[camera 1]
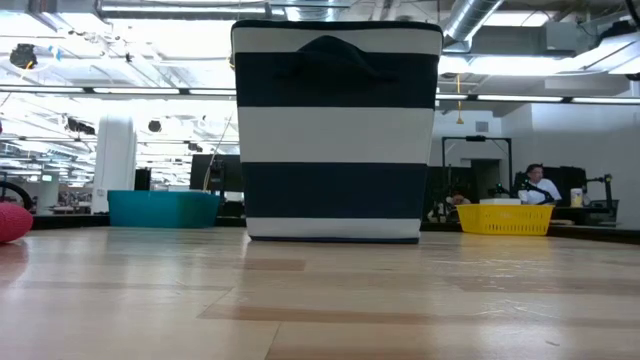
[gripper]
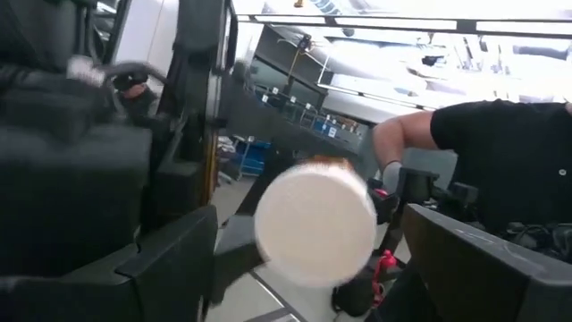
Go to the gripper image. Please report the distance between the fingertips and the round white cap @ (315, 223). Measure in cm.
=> Close to 1.4 centimeters.
